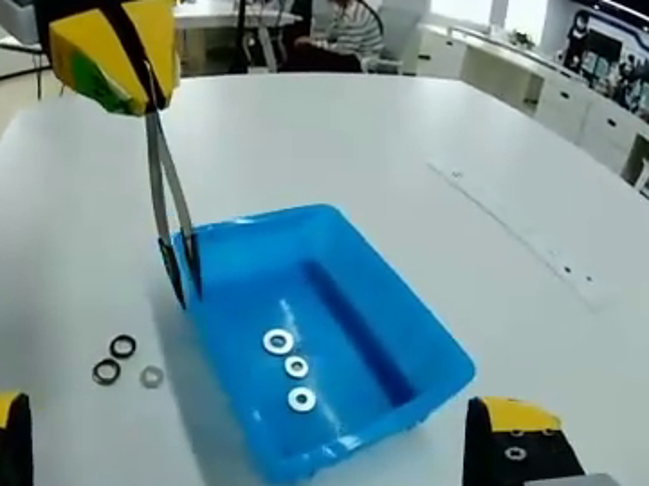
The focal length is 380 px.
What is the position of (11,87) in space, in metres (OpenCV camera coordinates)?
(-3.139, -1.635, 2.692)

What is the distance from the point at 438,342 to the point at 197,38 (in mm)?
2944

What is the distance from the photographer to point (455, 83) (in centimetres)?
102.9

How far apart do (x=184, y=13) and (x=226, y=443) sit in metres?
2.388

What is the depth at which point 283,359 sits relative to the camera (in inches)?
9.21

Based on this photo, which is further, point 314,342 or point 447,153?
point 447,153

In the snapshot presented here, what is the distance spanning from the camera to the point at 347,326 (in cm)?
26.3

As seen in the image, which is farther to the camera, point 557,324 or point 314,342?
point 557,324

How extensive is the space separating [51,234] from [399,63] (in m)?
2.224

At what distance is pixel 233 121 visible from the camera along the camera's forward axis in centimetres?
52.3

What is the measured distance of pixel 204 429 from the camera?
18.8 centimetres

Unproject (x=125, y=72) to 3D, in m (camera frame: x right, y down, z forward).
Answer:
(-0.063, -0.056, 0.103)

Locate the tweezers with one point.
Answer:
[164,197]

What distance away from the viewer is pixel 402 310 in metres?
0.232

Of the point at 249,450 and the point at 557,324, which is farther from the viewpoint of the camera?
the point at 557,324

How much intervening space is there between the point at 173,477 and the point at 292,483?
6.3 cm

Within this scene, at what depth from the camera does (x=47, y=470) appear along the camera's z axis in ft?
0.452

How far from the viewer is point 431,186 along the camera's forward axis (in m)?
0.461
